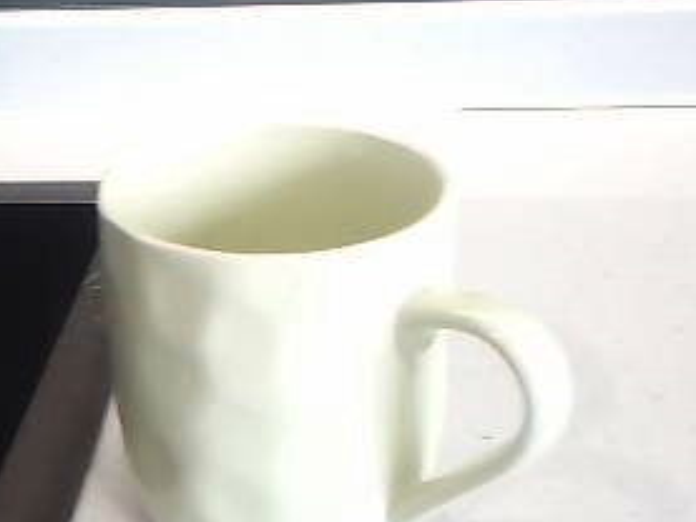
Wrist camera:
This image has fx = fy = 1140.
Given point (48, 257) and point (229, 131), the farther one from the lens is point (48, 257).
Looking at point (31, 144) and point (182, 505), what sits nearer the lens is point (182, 505).
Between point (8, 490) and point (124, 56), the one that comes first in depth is point (8, 490).
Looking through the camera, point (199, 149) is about 30.8 cm away.
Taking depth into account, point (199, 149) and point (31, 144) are 29.0 cm apart.
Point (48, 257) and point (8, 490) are 19.9 cm apart.
